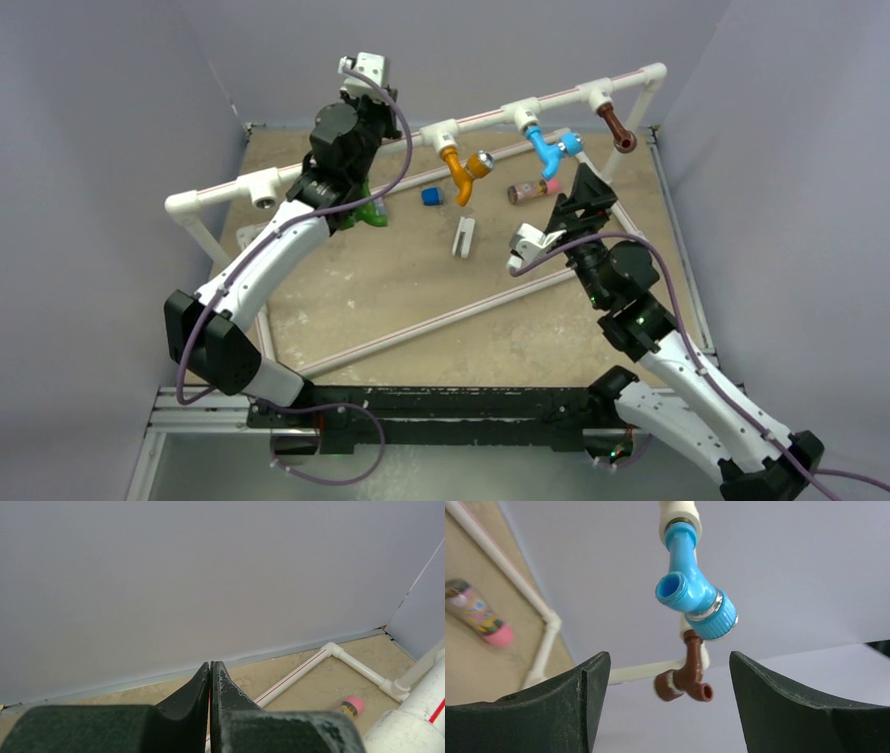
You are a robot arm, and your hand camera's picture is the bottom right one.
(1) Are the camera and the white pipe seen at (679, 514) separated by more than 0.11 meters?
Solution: Yes
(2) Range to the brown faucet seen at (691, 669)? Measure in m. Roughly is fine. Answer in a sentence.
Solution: The z-distance from the camera to the brown faucet seen at (691, 669) is 0.27 meters.
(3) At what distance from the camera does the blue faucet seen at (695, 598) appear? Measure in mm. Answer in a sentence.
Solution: The blue faucet seen at (695, 598) has a depth from the camera of 143 millimeters.
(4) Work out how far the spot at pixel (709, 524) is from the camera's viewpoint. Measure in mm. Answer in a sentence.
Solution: Measured from the camera, the spot at pixel (709, 524) is 539 millimeters away.
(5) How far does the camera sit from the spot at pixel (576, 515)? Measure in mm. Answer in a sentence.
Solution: From the viewpoint of this photo, the spot at pixel (576, 515) is 525 millimeters away.
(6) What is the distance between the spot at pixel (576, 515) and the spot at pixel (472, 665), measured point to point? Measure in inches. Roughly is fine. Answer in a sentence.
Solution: The spot at pixel (576, 515) and the spot at pixel (472, 665) sit about 15 inches from each other.
